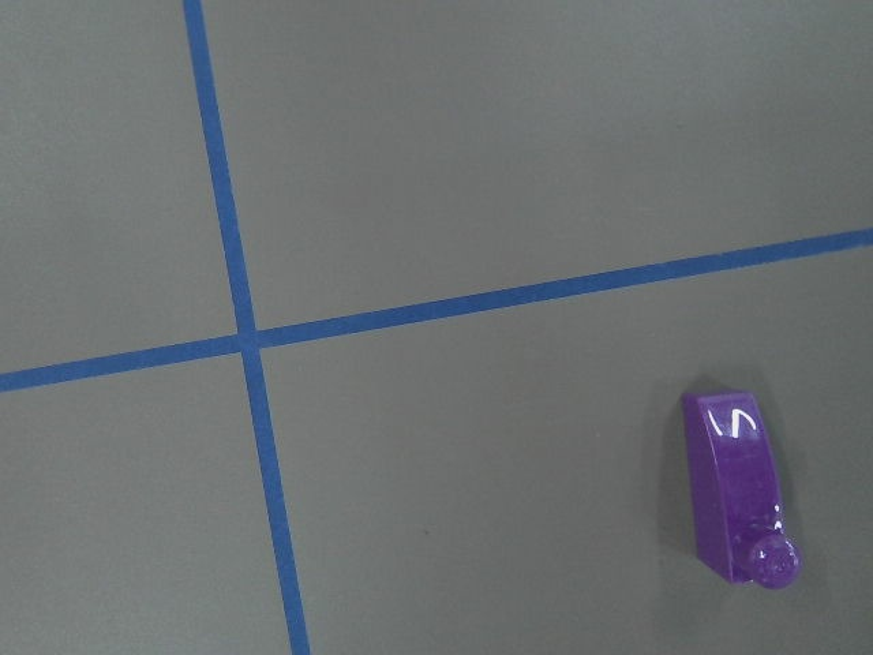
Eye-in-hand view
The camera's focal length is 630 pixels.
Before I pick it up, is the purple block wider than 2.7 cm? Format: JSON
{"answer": true}
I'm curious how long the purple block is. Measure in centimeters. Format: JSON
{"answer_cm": 9.3}
